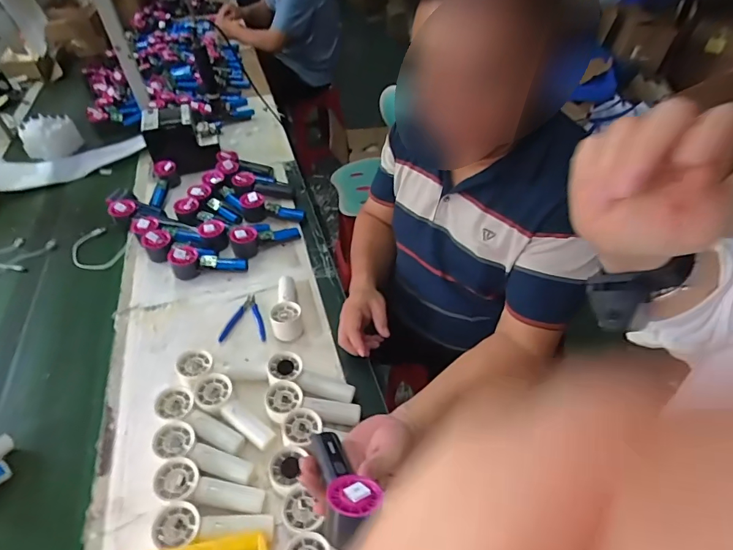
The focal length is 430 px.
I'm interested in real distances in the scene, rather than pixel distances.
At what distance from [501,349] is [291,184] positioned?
697 millimetres

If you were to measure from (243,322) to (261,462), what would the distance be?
284 mm

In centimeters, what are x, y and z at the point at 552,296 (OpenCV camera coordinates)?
(27.5, 3.1, 63.3)

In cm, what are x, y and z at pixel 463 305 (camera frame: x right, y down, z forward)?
(17.7, 5.6, 78.2)

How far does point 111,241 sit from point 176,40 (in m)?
1.438

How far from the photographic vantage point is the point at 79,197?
2.667ft

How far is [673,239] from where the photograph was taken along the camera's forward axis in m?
0.237

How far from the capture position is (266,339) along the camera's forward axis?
0.802 m

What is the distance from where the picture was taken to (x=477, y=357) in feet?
2.170

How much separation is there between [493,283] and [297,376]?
35.8 centimetres

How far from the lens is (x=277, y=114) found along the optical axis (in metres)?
1.404

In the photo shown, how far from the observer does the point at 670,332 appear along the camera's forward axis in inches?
14.37

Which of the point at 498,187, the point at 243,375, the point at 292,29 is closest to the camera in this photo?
the point at 498,187

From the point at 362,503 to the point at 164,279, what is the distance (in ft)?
2.084

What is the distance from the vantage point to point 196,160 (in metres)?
1.094

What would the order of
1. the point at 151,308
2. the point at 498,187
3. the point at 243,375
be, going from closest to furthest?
the point at 498,187 → the point at 243,375 → the point at 151,308

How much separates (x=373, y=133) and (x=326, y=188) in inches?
14.52

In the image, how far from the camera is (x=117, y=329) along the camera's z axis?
0.824 m

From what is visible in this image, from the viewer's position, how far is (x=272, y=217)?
1.013m

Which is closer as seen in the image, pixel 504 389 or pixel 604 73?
pixel 504 389

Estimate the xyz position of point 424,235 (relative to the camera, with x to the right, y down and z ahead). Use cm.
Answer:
(10.6, -7.3, 78.9)

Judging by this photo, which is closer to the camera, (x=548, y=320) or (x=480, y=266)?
(x=548, y=320)

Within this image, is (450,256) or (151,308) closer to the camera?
(450,256)
